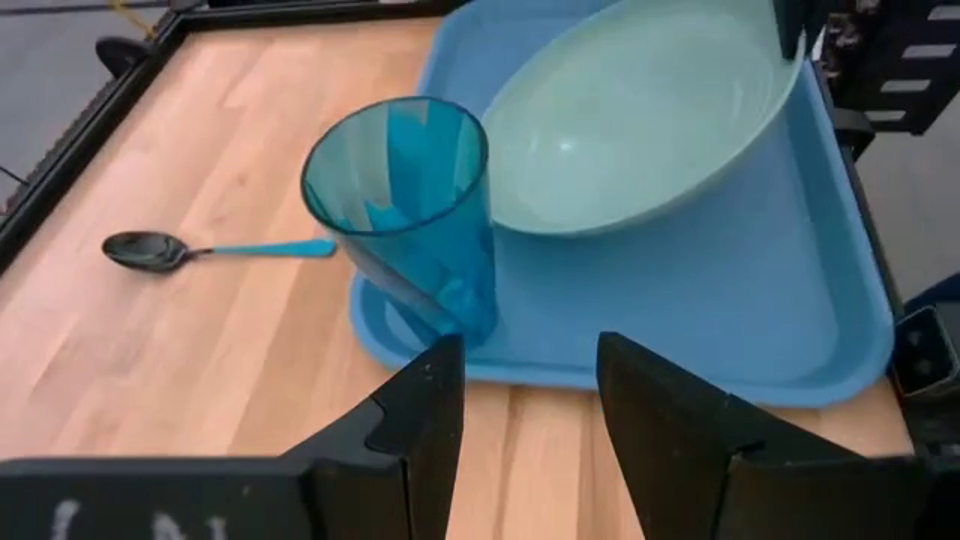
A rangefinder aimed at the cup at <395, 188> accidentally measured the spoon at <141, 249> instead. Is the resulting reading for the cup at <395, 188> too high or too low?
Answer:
too high
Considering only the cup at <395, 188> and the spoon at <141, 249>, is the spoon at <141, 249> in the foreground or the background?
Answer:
the background
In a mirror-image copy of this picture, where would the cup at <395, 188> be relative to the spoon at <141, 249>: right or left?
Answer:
left
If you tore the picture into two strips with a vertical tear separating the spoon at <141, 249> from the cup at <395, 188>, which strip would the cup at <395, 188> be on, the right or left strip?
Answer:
right
